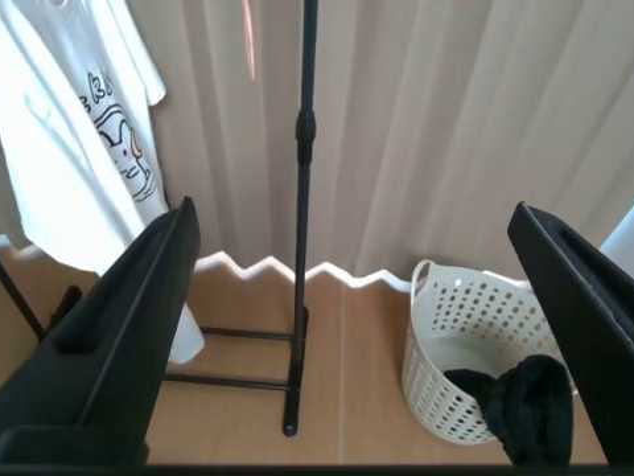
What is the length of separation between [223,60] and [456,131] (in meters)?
0.60

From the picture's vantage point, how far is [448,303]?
1.24 meters

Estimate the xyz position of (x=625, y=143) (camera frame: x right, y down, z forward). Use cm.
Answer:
(81.3, -24.9, 111.2)

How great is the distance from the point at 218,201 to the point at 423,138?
630mm

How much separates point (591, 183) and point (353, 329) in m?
0.83

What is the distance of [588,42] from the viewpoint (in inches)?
36.66

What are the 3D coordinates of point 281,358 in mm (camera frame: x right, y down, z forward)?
(-106, 367, 1307)

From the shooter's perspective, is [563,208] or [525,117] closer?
[525,117]

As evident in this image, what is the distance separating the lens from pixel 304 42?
0.60 meters

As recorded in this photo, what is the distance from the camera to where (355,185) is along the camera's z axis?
4.182ft

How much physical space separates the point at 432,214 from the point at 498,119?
34.7 cm

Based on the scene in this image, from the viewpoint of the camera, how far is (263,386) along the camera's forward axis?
122.9cm

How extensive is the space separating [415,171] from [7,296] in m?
1.36

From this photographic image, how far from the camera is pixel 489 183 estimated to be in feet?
4.01

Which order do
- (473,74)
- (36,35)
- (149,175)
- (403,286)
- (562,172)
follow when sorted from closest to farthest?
(36,35), (149,175), (473,74), (562,172), (403,286)

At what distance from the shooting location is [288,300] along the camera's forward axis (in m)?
1.46

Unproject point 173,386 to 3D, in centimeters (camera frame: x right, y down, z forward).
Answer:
(-40.9, 42.5, 123.0)

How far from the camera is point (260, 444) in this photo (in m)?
1.14

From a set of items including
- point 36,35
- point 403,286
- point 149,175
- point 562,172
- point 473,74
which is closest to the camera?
point 36,35

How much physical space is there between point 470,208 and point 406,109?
1.323 feet

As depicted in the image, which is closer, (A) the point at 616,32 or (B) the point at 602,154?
(A) the point at 616,32

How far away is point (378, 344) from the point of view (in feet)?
4.47

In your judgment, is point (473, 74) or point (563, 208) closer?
point (473, 74)
